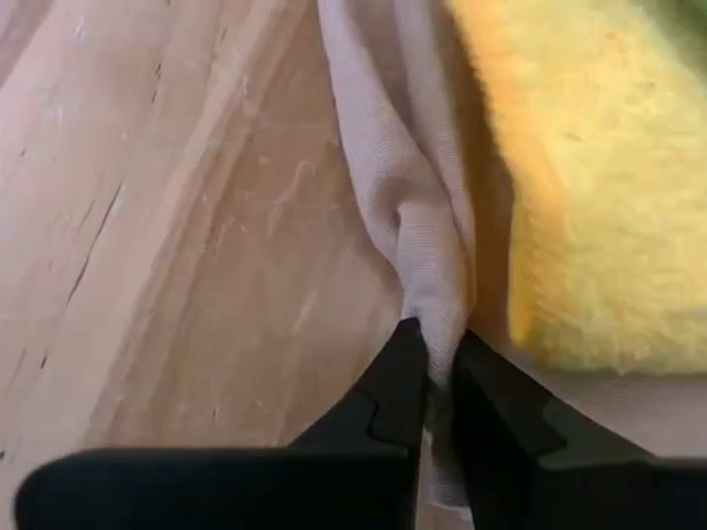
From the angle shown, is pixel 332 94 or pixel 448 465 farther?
pixel 332 94

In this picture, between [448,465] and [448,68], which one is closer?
[448,465]

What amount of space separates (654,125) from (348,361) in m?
0.09

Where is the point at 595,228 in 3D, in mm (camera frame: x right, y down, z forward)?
(56, -8, 105)

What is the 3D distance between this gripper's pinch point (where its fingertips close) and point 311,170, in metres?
0.05

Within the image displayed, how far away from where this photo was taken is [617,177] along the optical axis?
108 millimetres

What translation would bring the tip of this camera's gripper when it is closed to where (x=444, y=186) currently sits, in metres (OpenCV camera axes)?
(0.002, -0.037, 0.002)

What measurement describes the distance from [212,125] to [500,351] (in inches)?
3.20

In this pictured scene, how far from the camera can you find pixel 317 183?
0.361 ft

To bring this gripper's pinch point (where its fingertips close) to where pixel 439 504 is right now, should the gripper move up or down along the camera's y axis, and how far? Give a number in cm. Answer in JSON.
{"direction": "down", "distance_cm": 2.9}

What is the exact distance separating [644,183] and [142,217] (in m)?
0.11

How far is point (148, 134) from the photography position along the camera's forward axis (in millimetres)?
108

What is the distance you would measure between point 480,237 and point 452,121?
29mm

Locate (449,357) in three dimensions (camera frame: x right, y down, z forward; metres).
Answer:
(0.019, 0.018, 0.092)

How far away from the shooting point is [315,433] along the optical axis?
0.06 metres

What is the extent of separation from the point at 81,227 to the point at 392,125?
70 mm

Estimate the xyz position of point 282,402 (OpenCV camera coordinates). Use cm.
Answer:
(-1.4, 2.8, 9.9)

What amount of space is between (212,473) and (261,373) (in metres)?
0.07

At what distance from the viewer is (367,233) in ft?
0.35

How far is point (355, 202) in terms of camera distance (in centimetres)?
11.0

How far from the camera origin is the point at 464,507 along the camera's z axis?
9.5cm

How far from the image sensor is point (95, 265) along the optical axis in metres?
0.10

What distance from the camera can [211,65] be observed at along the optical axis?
0.11 meters

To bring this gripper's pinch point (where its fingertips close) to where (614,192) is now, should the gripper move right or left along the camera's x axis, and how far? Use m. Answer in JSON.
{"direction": "right", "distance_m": 0.042}
